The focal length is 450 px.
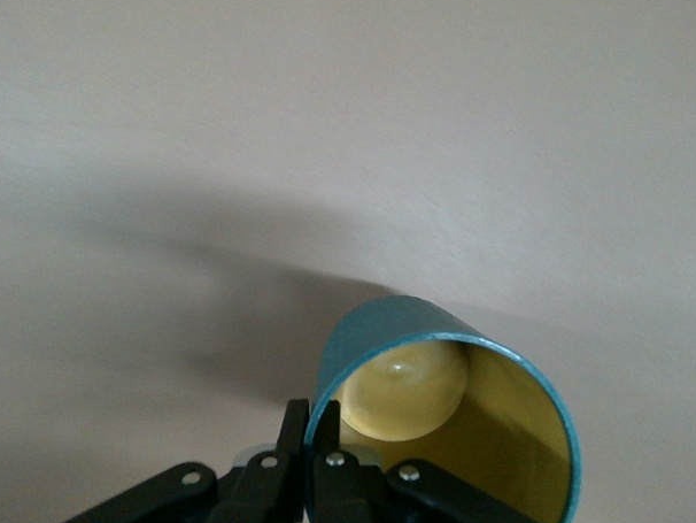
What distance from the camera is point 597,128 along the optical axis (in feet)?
0.841

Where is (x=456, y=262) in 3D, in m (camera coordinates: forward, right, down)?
(0.261, 0.063, 0.001)

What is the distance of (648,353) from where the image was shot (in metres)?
0.269

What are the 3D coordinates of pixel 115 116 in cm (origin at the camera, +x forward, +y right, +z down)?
(25.0, -13.2, -8.2)

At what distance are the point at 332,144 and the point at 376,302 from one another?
0.093 meters

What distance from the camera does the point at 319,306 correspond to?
26.2 cm

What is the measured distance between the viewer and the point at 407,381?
218 mm

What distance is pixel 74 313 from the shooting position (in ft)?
0.847

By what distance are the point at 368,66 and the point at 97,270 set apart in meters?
0.196

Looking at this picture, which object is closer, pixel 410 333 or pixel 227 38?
pixel 410 333

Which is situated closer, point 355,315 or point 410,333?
point 410,333

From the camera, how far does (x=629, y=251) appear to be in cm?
26.3

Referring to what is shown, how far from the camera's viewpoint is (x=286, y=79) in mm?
250

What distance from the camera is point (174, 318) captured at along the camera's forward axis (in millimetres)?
260

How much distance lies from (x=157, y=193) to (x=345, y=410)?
16.0cm

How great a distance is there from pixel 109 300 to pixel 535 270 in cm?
25.1

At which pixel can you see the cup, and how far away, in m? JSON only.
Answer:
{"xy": [456, 415], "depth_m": 0.216}

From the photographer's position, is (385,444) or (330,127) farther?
(330,127)
